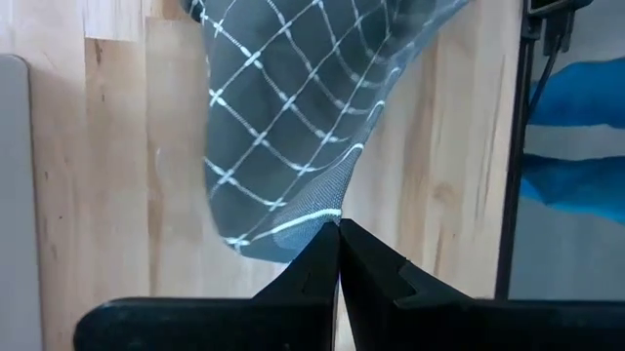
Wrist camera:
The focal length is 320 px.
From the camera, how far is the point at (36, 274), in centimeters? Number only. 25.1
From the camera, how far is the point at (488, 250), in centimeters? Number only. 35.1
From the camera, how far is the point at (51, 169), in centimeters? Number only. 24.5
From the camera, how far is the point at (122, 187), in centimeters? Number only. 25.9
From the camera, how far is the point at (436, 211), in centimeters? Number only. 32.9
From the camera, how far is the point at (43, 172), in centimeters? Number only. 24.4
